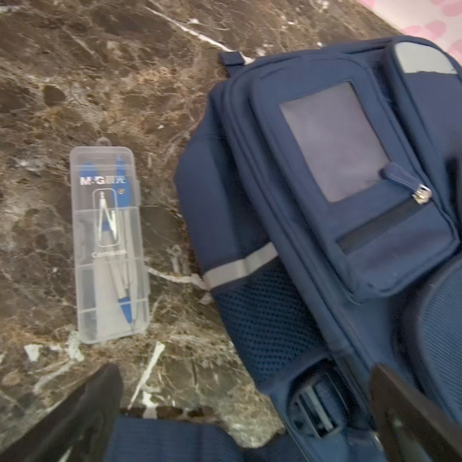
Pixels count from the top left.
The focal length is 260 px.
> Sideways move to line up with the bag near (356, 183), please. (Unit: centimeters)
Right by 8.5 centimeters.
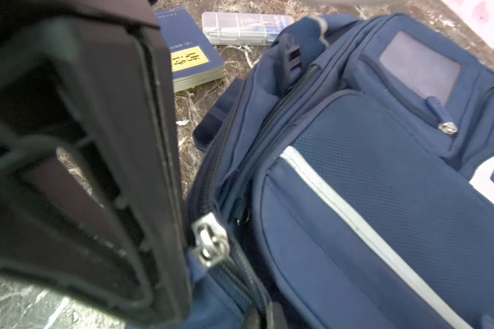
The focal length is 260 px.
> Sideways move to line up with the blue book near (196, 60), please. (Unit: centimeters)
Left by 7.1 centimeters.
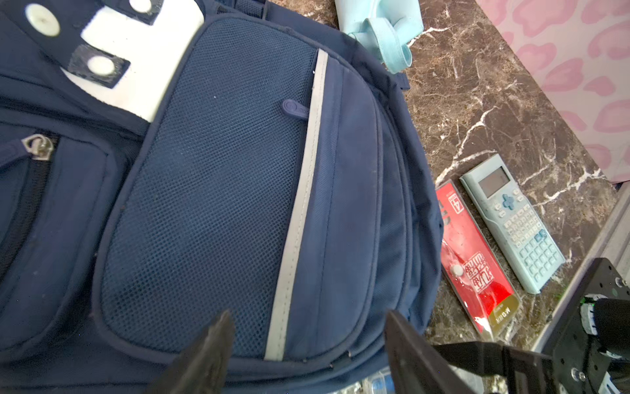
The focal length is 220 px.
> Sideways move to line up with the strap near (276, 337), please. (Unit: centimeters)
Left by 1.4 centimeters.
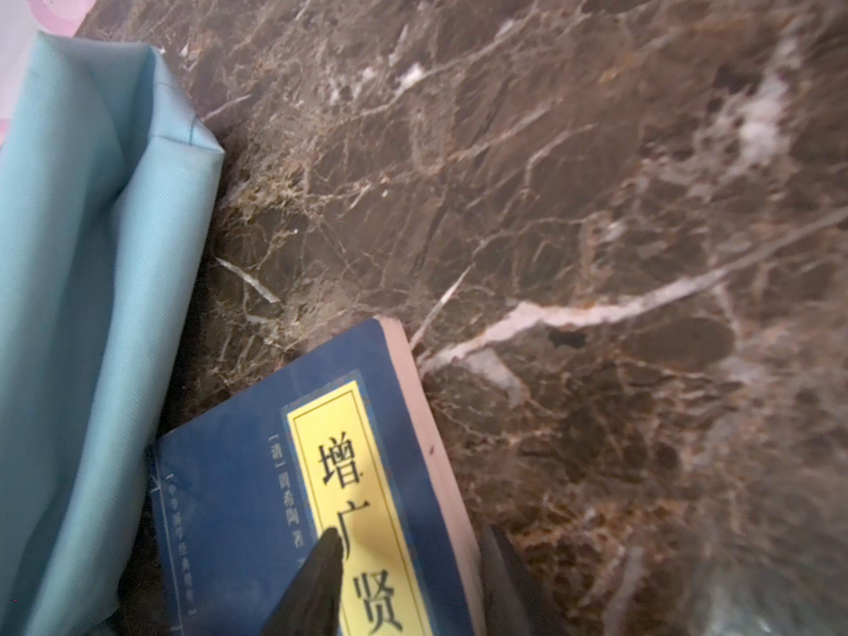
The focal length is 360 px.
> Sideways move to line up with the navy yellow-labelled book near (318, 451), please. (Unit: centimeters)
Left by 2.6 centimeters.
